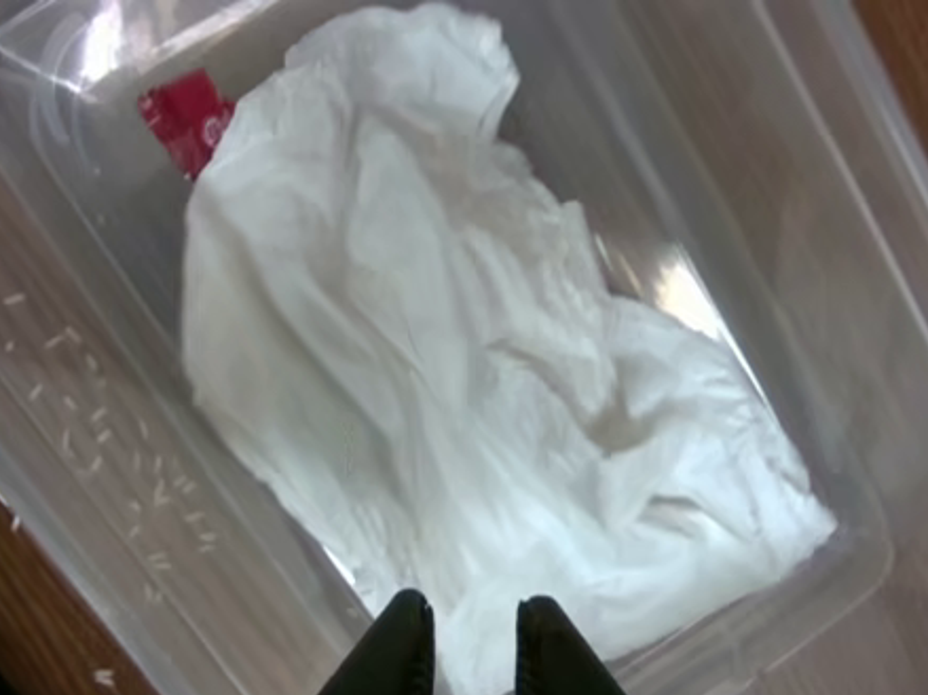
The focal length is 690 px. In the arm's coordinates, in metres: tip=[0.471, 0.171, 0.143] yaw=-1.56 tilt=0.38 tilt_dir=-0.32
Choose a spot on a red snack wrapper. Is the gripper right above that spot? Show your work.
Red snack wrapper: pixel (187, 113)
Spot straight below the gripper: (428, 461)
Offset right in the image ≈ -0.065 m
Offset up in the image ≈ 0.095 m
Image right, in the arm's axes = (cos(yaw), sin(yaw)) = (cos(-1.56), sin(-1.56)) = (0.011, -1.000)
Image up, in the arm's axes = (-sin(yaw), cos(yaw)) = (1.000, 0.011)
Move = offset right · image right + offset up · image up = -0.065 · (0.011, -1.000) + 0.095 · (1.000, 0.011) = (0.094, 0.066) m
New position = tip + move = (0.471, 0.171) + (0.094, 0.066) = (0.565, 0.237) m
Length of the move = √(0.094² + 0.066²) = 0.115 m
Lined up (within 0.02 m)? 0.115 ≥ 0.02, so no
